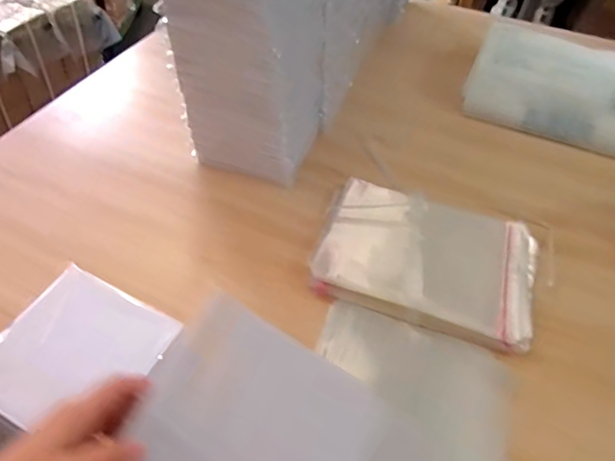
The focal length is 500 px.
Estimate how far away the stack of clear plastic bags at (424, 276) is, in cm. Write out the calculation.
Edge pixels: (320, 238), (533, 294)
Real span: about 28.3 cm
Span in pixels = sqrt((533 - 320)^2 + (294 - 238)^2) = 220 px
Depth = focal length * real span / span in pixels = 500 * 28.3 / 220 = 64.3 cm
